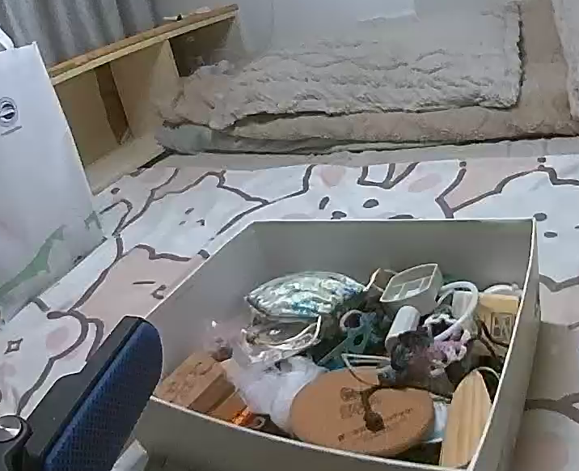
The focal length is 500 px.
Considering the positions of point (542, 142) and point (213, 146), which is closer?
point (542, 142)

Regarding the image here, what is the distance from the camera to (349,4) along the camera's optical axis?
1292mm

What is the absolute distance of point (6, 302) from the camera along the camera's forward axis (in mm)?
679

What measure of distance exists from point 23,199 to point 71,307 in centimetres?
18.0

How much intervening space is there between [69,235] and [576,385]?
29.70 inches

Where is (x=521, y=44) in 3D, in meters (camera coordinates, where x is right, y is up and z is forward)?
(0.508, 0.423, 0.963)

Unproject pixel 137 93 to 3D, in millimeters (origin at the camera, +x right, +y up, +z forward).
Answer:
(-445, 388, 1339)

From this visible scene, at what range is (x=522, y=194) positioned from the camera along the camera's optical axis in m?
0.639

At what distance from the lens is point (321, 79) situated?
100.6 cm

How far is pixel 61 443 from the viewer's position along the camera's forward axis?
76 mm

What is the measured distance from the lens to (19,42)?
1138 mm

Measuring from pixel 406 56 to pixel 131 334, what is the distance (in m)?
0.992

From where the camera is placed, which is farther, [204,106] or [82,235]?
[204,106]

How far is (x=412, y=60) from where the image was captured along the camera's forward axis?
37.84 inches

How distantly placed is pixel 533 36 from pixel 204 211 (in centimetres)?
79.9

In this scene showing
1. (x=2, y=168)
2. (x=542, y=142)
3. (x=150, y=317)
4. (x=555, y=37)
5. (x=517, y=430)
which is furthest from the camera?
(x=555, y=37)

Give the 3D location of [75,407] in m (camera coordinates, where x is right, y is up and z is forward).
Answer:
(-0.041, -0.033, 0.085)

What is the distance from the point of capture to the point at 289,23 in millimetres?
1406

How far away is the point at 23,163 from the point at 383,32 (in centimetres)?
82.6

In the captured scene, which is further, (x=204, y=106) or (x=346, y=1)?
(x=346, y=1)

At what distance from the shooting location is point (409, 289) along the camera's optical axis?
0.443m

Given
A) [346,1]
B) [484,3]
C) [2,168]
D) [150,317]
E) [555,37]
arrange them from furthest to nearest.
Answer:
[346,1], [484,3], [555,37], [2,168], [150,317]

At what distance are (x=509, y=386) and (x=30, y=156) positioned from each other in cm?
72.2
